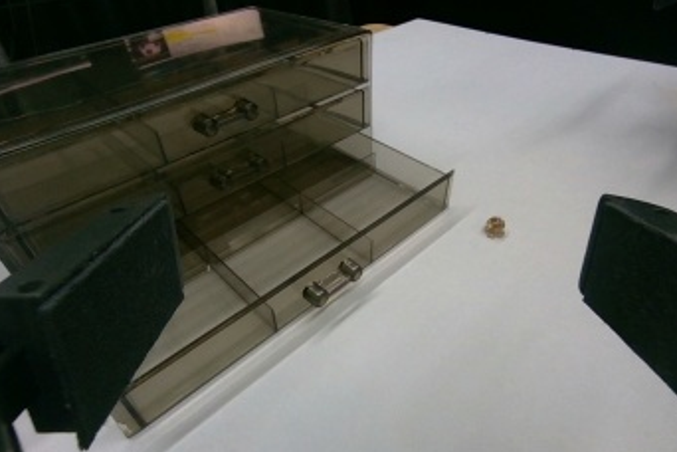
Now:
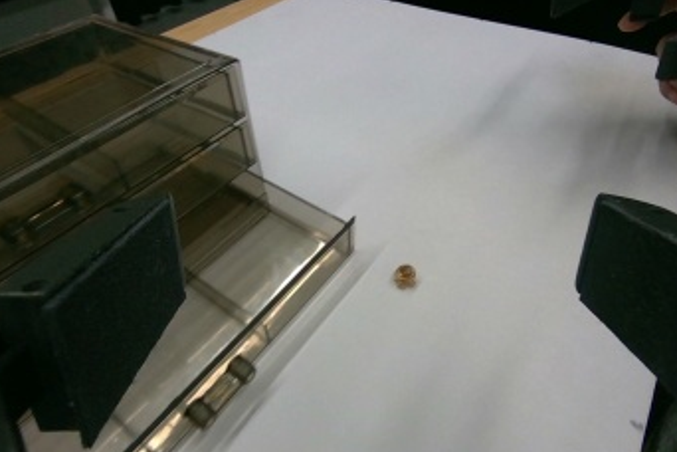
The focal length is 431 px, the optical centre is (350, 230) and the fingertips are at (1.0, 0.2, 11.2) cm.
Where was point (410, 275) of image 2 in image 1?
[500, 226]
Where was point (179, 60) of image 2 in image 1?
[315, 30]
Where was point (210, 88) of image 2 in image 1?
[344, 51]
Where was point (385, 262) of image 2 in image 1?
[476, 218]
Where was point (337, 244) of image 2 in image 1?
[435, 193]
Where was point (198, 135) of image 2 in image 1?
[319, 94]
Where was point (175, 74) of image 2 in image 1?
[312, 38]
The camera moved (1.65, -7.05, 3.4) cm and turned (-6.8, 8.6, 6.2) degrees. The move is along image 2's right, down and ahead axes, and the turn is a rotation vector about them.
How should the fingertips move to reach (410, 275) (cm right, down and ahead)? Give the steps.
Same point in image 1: (500, 226)
Lens distortion: small
Corrected for the turn = (500, 226) rotated by (6.8, -8.6, -6.2) degrees = (428, 163)
Disparity in y = 163 - 275 = -112 px
Pixels from centre = 163 - 230 = -67 px
Depth = (focal length × move down - pixels from centre × move ahead) / disparity = (431 × (-7.05) - (-67) × 3.4) / (-112) = (-3038.55 - (-227.8)) / (-112) = -2810.75 / (-112) = 25.1 cm
Right of the camera = (x - centre x) × depth / focal length = (410 - 350) × 25.1 / 431 = 3.5 cm
Down from the camera = (y - centre y) × depth / focal length = (275 - 230) × 25.1 / 431 = 2.6 cm
From the fingertips = (right, down, depth) - fingertips = (3.5, 2.6, 25.1) - (1.0, 0.2, 11.2) = (2.5, 2.4, 13.9) cm
Between the fingers? no
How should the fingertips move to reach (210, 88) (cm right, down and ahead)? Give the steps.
Same point in image 1: (344, 51)
Lens distortion: small
Corrected for the turn = (344, 51) rotated by (6.8, -8.6, -6.2) degrees = (252, -11)
Disparity in y = -11 - 88 = -99 px
Pixels from centre = -11 - 230 = -241 px
Depth = (focal length × move down - pixels from centre × move ahead) / disparity = (431 × (-7.05) - (-241) × 3.4) / (-99) = (-3038.55 - (-819.4)) / (-99) = -2219.15 / (-99) = 22.4 cm
Right of the camera = (x - centre x) × depth / focal length = (210 - 350) × 22.4 / 431 = -7.3 cm
Down from the camera = (y - centre y) × depth / focal length = (88 - 230) × 22.4 / 431 = -7.4 cm
From the fingertips = (right, down, depth) - fingertips = (-7.3, -7.4, 22.4) - (1.0, 0.2, 11.2) = (-8.3, -7.6, 11.2) cm
Between the fingers? no
